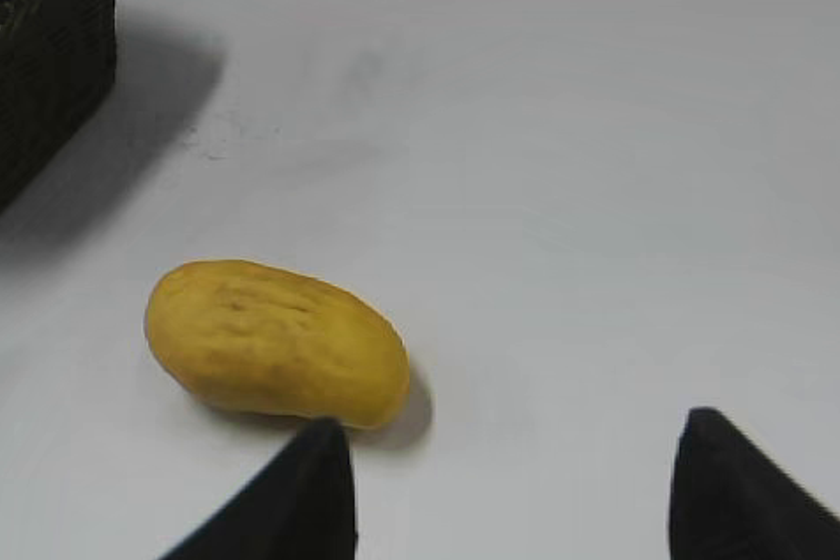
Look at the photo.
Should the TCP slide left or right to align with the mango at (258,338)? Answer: left
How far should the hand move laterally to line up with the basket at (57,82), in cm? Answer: 21.8 left
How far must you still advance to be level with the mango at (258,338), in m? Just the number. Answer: 0.201
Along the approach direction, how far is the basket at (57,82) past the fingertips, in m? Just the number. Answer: 0.339
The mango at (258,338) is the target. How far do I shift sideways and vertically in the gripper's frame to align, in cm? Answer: 9.6 left / 7.6 down
